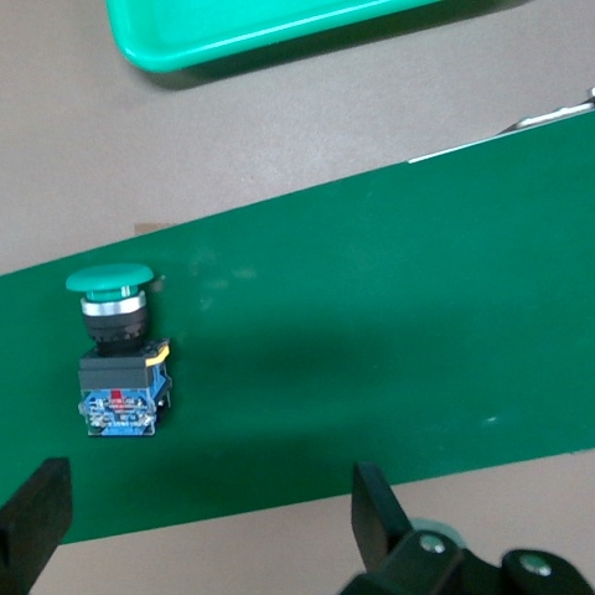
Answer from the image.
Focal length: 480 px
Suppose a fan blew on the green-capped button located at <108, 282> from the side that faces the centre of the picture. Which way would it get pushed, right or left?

left

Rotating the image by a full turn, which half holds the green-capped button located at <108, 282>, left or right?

left

